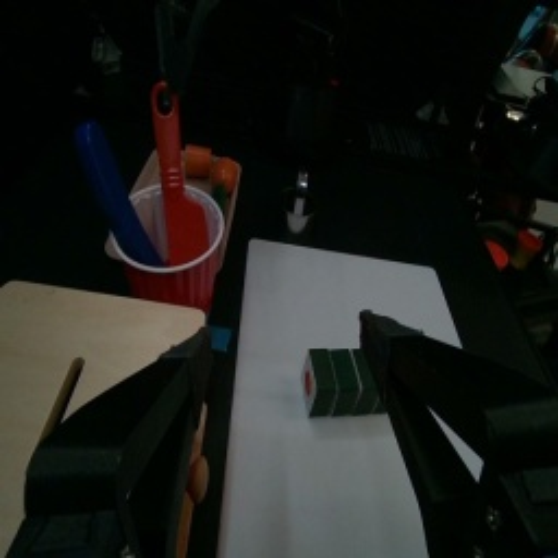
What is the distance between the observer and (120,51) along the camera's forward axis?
0.655 meters

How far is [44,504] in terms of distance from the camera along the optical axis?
6.8 cm

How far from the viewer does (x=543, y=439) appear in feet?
0.237

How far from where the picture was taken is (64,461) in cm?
7.0

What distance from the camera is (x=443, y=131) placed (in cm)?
72.6

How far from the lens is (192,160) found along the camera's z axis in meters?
0.515

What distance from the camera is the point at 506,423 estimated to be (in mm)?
73

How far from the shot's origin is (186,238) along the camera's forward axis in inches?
13.19

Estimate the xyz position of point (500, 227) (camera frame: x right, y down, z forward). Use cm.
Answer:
(45.0, -8.3, 69.2)

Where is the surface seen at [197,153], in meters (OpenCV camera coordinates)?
(-0.125, -0.145, 0.517)

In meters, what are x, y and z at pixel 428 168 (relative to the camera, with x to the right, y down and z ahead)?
(0.285, -0.163, 0.654)

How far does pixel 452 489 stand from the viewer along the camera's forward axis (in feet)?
0.336
